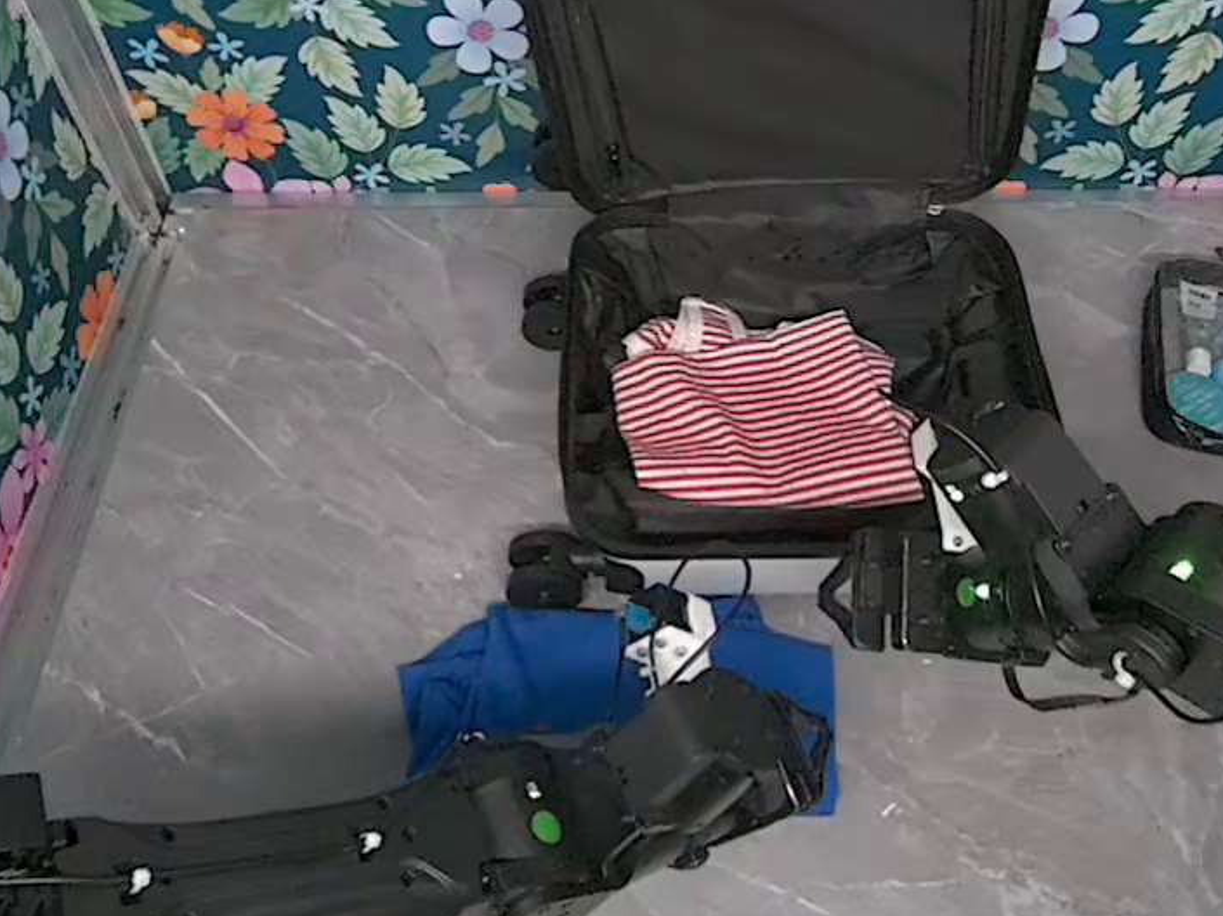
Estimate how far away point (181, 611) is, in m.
0.95
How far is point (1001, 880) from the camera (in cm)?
83.7
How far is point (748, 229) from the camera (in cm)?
105.7
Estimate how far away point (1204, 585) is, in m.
0.55
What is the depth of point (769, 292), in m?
1.11
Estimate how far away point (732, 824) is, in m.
0.69
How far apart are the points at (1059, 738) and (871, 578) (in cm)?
29.1
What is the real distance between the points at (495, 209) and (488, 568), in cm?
38.6
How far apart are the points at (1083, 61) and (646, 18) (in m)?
0.44
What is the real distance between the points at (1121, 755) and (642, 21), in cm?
62.5
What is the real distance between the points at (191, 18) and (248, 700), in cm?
57.9
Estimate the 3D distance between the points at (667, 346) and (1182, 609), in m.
0.56
